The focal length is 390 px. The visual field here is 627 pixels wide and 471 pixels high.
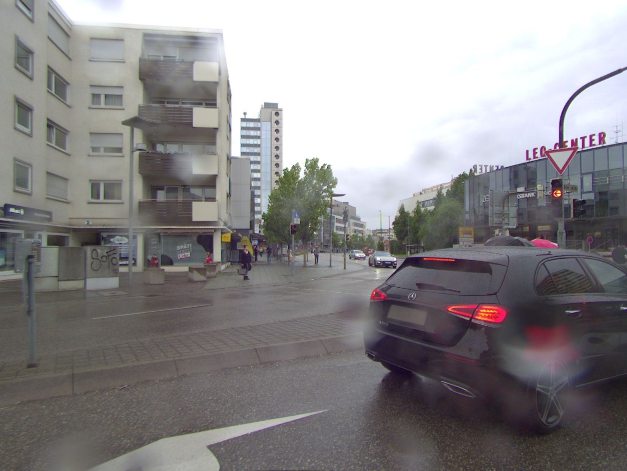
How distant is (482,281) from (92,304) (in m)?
13.7

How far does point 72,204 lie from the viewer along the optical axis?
22.3 meters

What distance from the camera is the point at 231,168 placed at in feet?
110

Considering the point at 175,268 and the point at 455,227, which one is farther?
the point at 455,227

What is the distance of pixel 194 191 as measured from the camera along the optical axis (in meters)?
25.3

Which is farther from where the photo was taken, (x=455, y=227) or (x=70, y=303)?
(x=455, y=227)

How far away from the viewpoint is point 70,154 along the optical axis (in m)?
22.3

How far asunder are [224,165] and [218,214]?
5.50m

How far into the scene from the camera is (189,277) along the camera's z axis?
1556 cm

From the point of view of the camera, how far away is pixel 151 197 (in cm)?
2264

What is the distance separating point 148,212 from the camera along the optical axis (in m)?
22.6

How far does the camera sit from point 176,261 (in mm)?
23174

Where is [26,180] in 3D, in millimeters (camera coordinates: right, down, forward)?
(-14017, -2557, 18123)

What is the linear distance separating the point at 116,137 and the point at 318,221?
53.8 feet

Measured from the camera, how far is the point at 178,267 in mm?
23153

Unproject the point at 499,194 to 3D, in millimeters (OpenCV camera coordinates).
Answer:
(13289, -2836, 28439)

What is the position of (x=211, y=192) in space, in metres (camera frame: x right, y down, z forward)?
(-6.85, -2.74, 25.53)

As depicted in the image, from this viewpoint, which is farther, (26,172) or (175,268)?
(175,268)

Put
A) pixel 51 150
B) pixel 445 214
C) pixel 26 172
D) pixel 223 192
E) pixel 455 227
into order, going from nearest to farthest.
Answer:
pixel 26 172 < pixel 51 150 < pixel 223 192 < pixel 455 227 < pixel 445 214

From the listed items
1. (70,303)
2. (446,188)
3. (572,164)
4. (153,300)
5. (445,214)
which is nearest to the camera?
(572,164)

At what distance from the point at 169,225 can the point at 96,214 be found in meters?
4.81

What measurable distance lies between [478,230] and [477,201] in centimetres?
1802

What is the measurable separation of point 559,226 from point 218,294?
45655 millimetres
